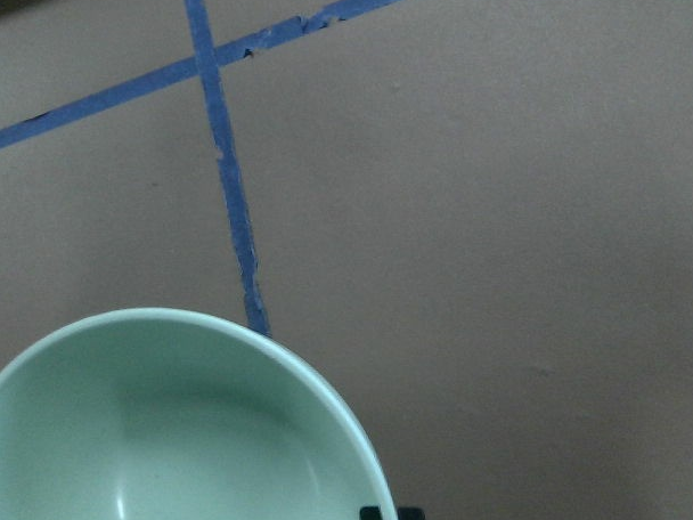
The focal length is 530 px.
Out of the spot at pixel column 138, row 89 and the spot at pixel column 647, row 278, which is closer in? the spot at pixel column 647, row 278
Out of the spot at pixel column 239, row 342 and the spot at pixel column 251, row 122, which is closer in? the spot at pixel column 239, row 342
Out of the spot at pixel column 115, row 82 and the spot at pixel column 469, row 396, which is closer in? the spot at pixel column 469, row 396
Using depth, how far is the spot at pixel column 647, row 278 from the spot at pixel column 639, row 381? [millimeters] about 37 mm
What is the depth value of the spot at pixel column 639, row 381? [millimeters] about 189 mm
